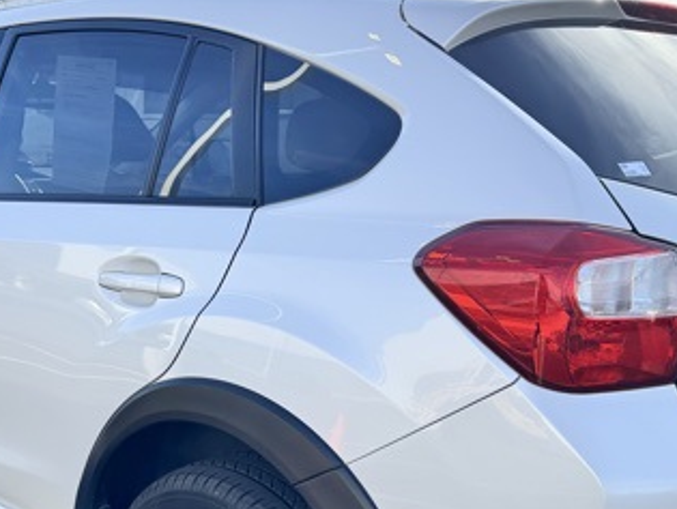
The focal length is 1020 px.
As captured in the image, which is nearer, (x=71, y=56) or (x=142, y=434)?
(x=142, y=434)

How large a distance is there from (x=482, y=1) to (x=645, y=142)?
17.0 inches

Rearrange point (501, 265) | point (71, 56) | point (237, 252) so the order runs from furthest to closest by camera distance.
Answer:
1. point (71, 56)
2. point (237, 252)
3. point (501, 265)

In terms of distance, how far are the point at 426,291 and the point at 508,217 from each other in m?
0.19

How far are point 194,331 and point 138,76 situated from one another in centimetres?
76

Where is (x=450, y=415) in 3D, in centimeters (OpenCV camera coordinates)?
(19, 27, 172)

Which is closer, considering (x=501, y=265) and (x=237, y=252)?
(x=501, y=265)

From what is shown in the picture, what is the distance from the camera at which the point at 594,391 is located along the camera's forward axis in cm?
169

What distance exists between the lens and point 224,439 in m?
2.14

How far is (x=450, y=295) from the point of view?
1773 millimetres

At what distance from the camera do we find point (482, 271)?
69.5 inches

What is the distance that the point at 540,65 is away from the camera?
2018 mm

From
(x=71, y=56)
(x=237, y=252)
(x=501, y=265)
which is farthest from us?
(x=71, y=56)

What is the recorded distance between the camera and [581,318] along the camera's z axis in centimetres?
171

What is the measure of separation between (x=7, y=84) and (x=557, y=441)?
1.94m

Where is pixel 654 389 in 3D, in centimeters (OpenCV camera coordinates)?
(53, 23, 173)

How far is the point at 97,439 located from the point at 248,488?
0.49m

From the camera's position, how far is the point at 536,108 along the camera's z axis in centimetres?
191

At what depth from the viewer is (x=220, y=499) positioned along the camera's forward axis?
201 cm

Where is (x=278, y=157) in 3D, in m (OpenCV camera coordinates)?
(-0.13, -0.20, 2.14)

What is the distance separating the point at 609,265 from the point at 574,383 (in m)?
0.21

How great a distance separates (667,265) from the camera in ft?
5.81
